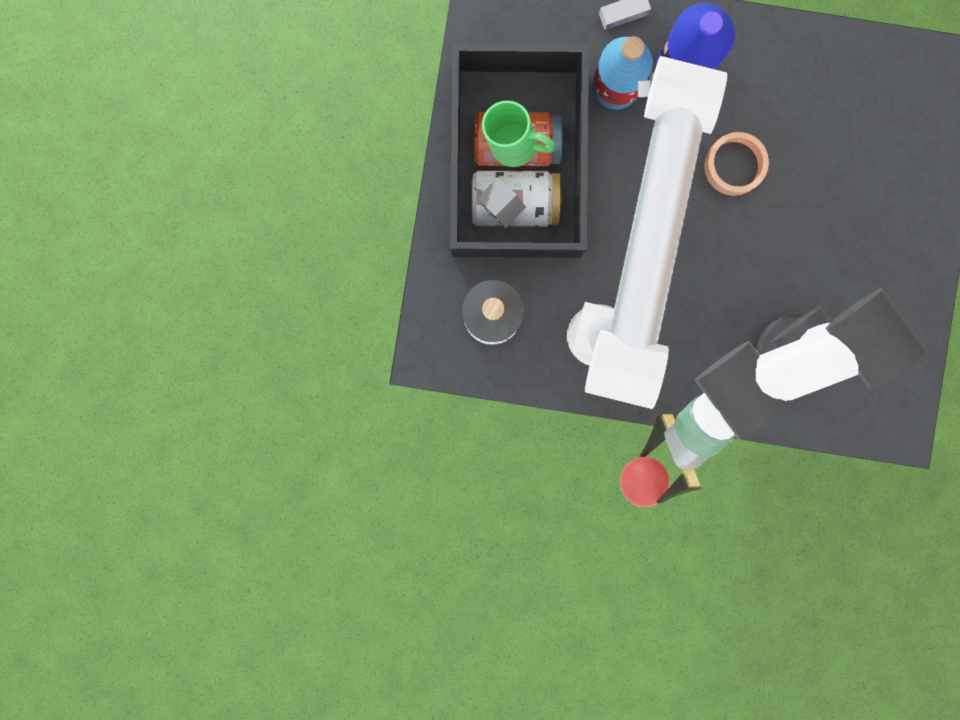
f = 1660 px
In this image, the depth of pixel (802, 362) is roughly 2.10 metres.
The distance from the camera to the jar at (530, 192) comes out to 2.51 metres.
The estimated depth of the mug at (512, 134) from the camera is 2.50 metres.
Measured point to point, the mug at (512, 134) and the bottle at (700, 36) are 0.34 metres apart.
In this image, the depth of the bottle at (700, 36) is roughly 2.32 metres.
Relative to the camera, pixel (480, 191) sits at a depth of 2.51 metres.
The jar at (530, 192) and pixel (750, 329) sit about 0.41 metres from each other.
